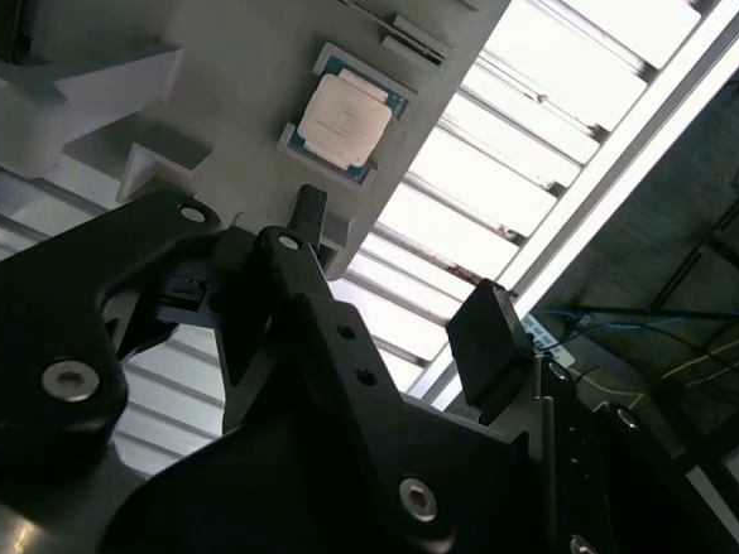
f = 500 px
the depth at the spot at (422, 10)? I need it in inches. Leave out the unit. 10.3
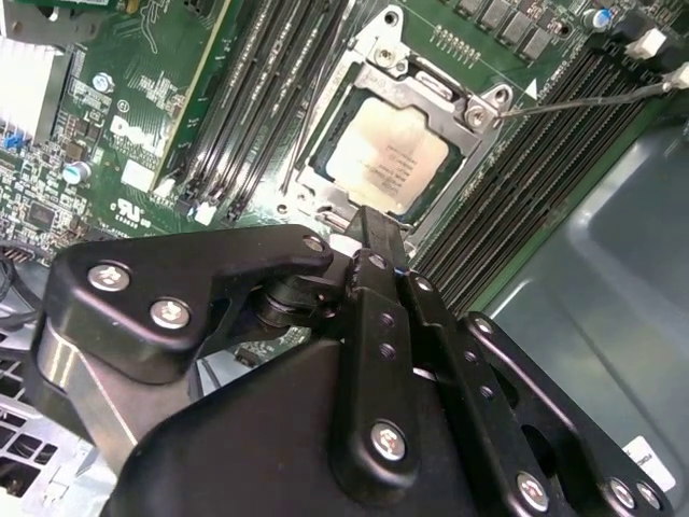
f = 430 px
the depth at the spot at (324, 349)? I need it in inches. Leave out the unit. 3.4
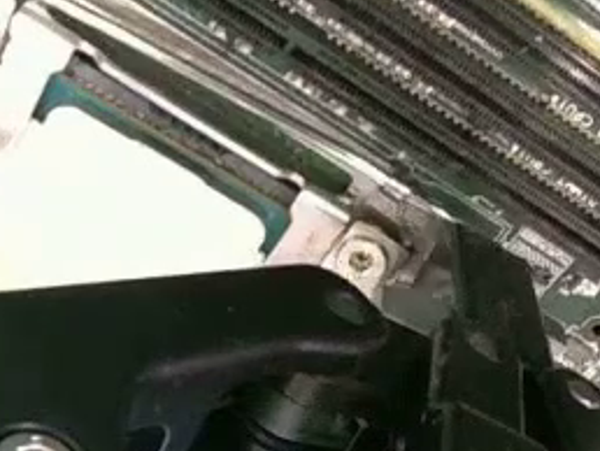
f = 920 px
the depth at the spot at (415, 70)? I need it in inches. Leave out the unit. 5.7
